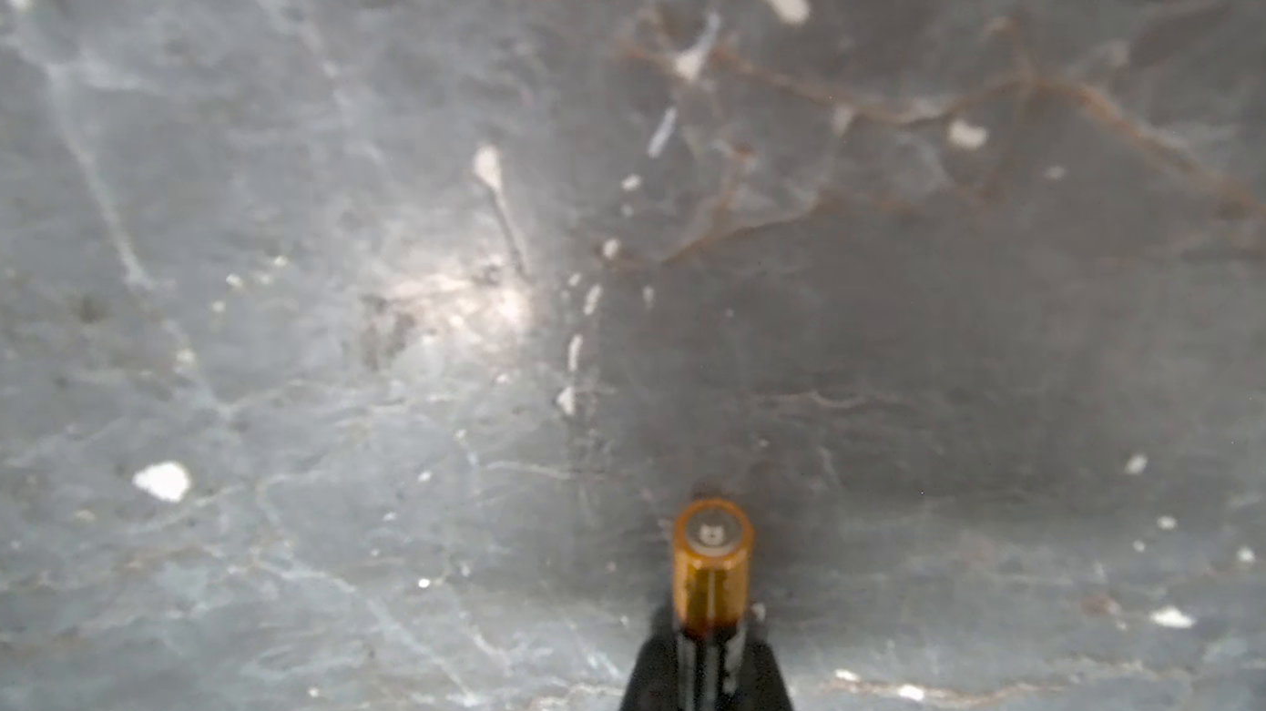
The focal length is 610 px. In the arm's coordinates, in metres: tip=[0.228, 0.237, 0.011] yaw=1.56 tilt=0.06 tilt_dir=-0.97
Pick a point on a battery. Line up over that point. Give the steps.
Battery: at (710, 578)
Where the gripper would land: (707, 650)
Offset right in the picture ~ 0.001 m
Offset up in the picture ~ 0.023 m
Picture right, in the arm's axes = (cos(yaw), sin(yaw)) = (cos(1.56), sin(1.56)) = (0.011, 1.000)
Picture up, in the arm's axes = (-sin(yaw), cos(yaw)) = (-1.000, 0.011)
Move = offset right * picture right + offset up * picture up = 0.001 * (0.011, 1.000) + 0.023 * (-1.000, 0.011) = (-0.023, 0.001) m
Target = tip + move = (0.228, 0.237) + (-0.023, 0.001) = (0.205, 0.238) m
Distance to move = sqrt((-0.023)**2 + 0.001**2) = 0.023 m
Already lined up (within 0.02 m)? 0.023 >= 0.02, so no
